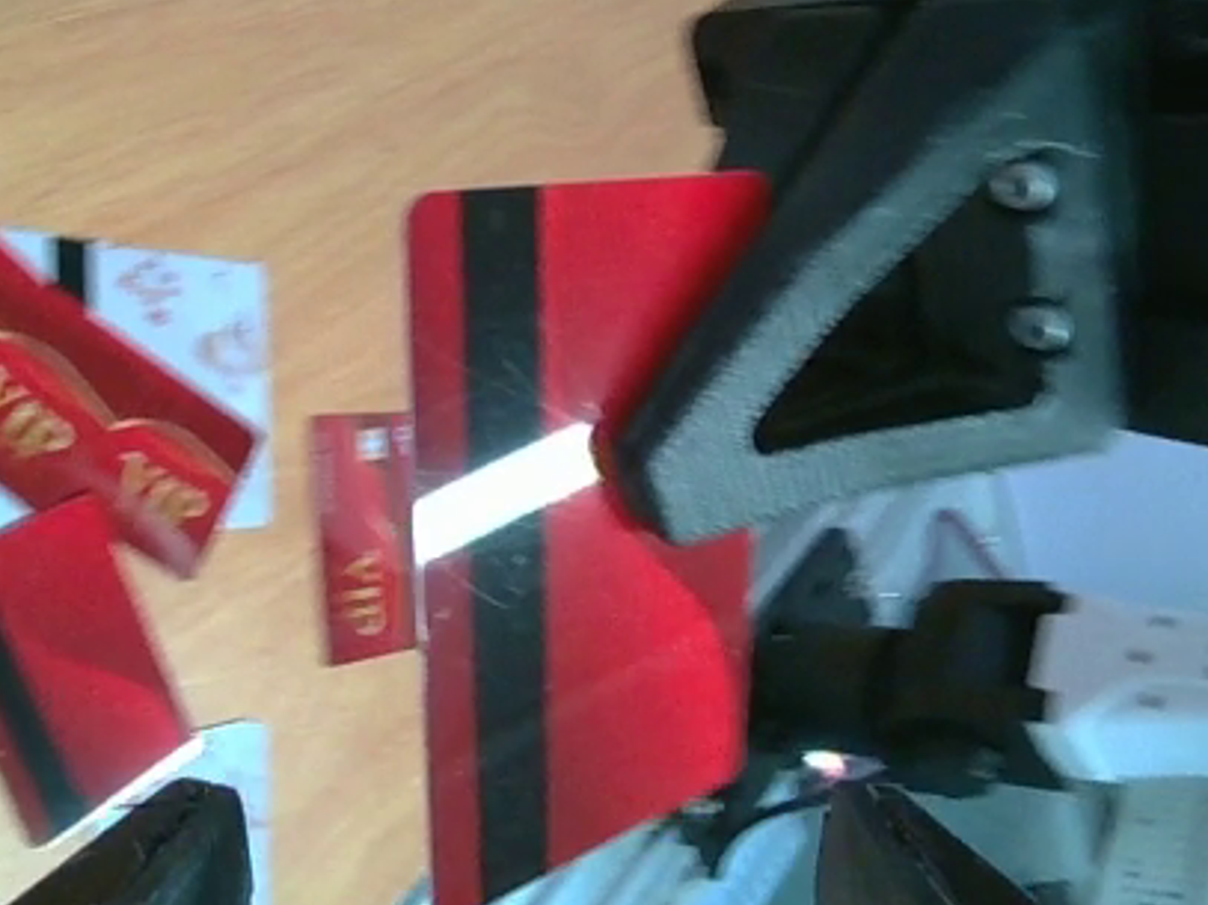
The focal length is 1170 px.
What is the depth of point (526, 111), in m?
0.482
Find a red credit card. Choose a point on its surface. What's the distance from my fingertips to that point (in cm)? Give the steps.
Where the fingertips would meet: pixel (532, 842), depth ≈ 9.5 cm
Red credit card: pixel (583, 639), depth ≈ 13.9 cm
Forward = object depth - fingertip depth = 13.9 - 9.5 = 4.4 cm
Right of the fingertips ≈ 0.6 cm
Down from the fingertips ≈ -0.9 cm
Straight-line distance = sqrt(forward^2 + right^2 + down^2) = sqrt(4.4^2 + 0.6^2 + (-0.9)^2) = 4.5 cm
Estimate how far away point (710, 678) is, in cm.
15.3
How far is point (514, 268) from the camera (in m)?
0.125
